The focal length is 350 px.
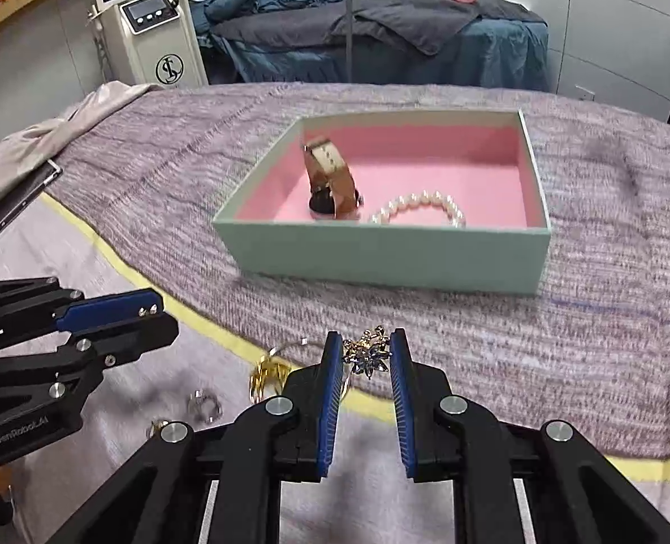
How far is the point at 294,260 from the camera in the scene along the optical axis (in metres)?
0.212

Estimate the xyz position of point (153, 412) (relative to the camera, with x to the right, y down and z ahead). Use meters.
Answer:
(-0.109, 0.084, 0.174)

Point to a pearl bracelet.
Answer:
(420, 207)

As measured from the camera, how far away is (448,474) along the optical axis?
0.216 ft

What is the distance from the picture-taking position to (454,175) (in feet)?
0.857

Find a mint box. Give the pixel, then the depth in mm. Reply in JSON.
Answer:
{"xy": [386, 261], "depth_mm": 187}

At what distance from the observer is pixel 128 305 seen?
0.507 feet

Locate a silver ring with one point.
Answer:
(205, 405)

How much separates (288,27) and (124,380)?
1290 millimetres

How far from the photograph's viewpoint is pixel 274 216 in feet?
0.906

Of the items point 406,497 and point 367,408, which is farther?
point 367,408

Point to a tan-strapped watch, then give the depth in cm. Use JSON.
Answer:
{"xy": [332, 187], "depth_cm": 22.8}

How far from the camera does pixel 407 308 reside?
19.1 cm

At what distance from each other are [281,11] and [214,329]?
1.728 m

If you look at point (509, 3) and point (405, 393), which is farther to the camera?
point (509, 3)

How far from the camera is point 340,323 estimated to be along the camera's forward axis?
196mm

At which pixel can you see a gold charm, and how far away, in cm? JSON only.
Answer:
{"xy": [270, 371], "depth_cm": 18.1}

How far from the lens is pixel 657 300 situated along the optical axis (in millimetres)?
139

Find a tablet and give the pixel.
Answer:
(13, 210)

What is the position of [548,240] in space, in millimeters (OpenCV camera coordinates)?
(99, -14, 140)

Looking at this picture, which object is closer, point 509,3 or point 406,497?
point 406,497

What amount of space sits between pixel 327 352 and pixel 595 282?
16.6cm

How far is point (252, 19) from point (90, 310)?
1.650 m
